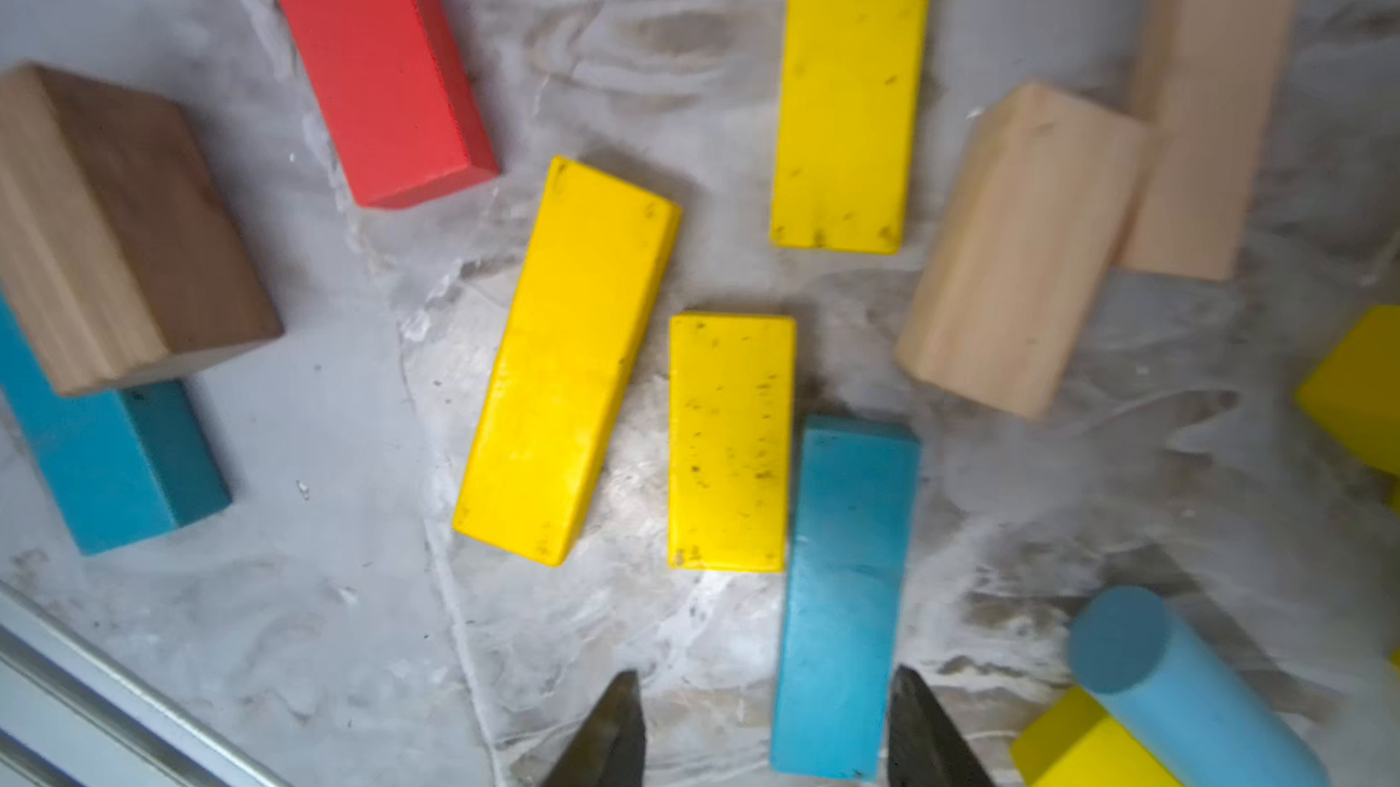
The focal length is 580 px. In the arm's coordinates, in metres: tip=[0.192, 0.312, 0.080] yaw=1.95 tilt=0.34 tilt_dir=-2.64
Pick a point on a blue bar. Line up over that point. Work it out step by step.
Blue bar: at (845, 593)
Where the gripper would land: (779, 564)
Offset right in the image ~ 0.017 m
Offset up in the image ~ -0.007 m
Image right, in the arm's axes = (cos(yaw), sin(yaw)) = (cos(1.95), sin(1.95)) = (-0.370, 0.929)
Image up, in the arm's axes = (-sin(yaw), cos(yaw)) = (-0.929, -0.370)
Move = offset right * image right + offset up * image up = 0.017 * (-0.370, 0.929) + (-0.007) * (-0.929, -0.370) = (0.000, 0.018) m
New position = tip + move = (0.192, 0.312) + (0.000, 0.018) = (0.192, 0.330) m
Distance to move = sqrt(0.000**2 + 0.018**2) = 0.018 m
Lined up already (within 0.02 m)? 0.018 < 0.02, so yes
